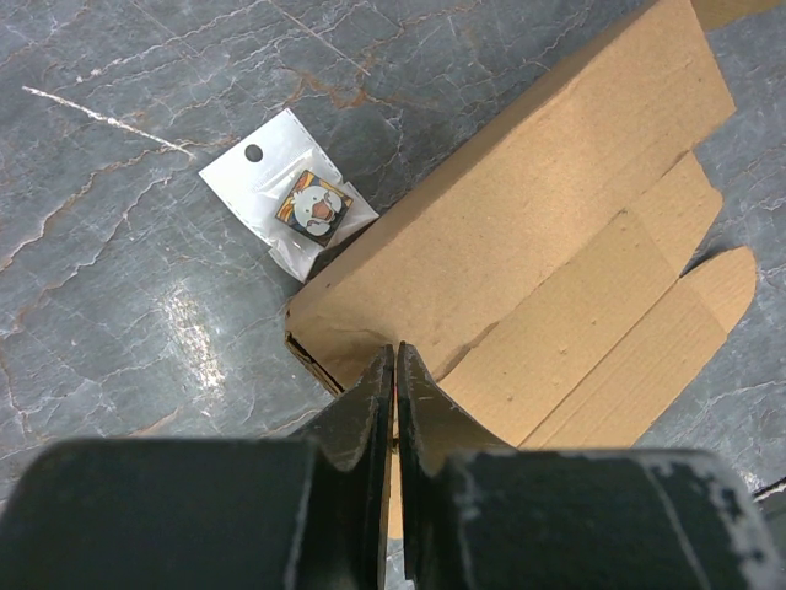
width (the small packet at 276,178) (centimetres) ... 6.2
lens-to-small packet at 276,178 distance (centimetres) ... 21.9
